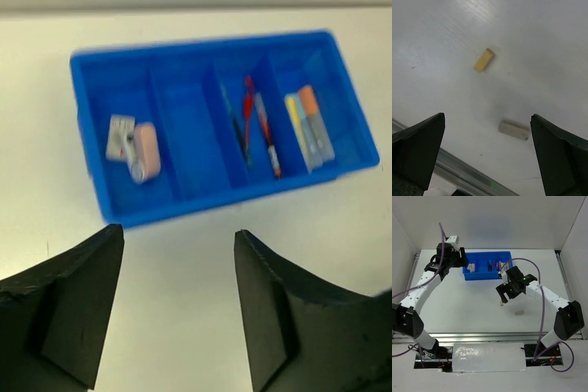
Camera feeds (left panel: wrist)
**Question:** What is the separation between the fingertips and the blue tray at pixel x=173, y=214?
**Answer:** 186 mm

